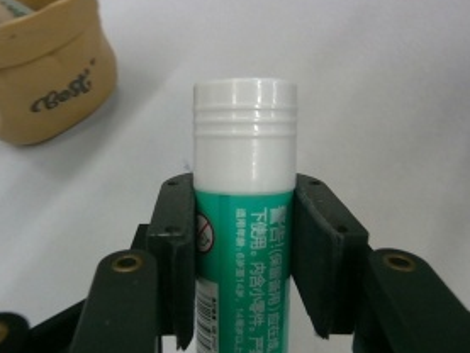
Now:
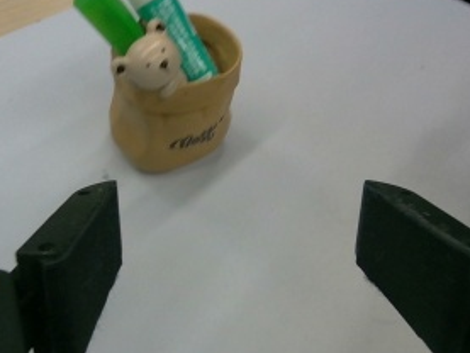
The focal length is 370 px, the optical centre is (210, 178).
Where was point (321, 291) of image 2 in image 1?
hidden
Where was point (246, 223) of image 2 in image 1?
[153, 184]
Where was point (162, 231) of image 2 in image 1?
[49, 215]
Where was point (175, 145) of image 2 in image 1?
[38, 106]
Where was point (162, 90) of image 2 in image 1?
out of view
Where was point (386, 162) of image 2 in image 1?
[316, 77]
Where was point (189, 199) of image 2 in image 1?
[79, 168]
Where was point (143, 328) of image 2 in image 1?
hidden
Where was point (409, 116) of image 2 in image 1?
[341, 16]
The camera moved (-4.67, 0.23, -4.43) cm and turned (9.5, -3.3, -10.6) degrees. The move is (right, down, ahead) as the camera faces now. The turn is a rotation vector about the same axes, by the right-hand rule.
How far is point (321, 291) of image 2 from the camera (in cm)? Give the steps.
Match in image 1: hidden, so can't triangulate
Depth ≈ 22.3 cm
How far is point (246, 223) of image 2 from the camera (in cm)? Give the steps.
Match in image 1: (153, 184)
Lens distortion: small
Corrected for the turn = (153, 184) rotated by (-9.5, 3.3, 10.6) degrees = (168, 237)
Parallax in x = 168 − 246 = -78 px
Pixels from centre = 168 − 210 = -42 px
Depth = (focal length × move right − pixels from centre × move ahead) ÷ parallax = (370 × (-4.67) − (-42) × (-4.43)) ÷ (-78) = (-1727.9 − 186.06) ÷ (-78) = -1913.96 ÷ (-78) = 24.5 cm
